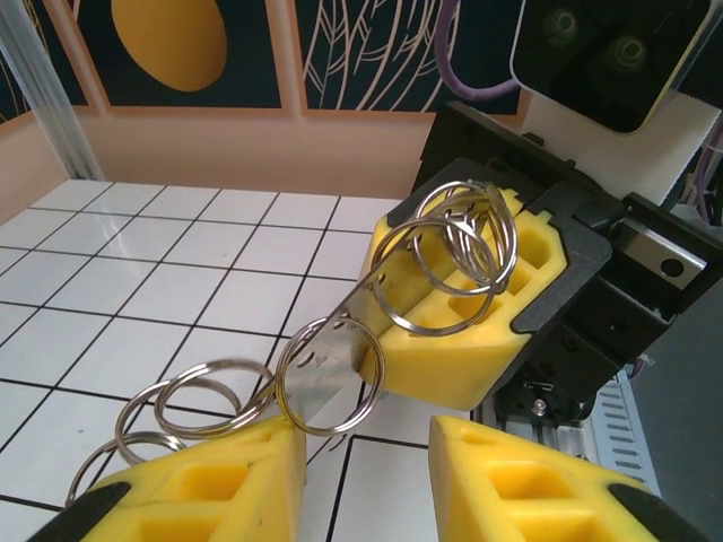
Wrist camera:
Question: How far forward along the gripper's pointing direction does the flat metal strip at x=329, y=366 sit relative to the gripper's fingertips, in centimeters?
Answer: 1.0 cm

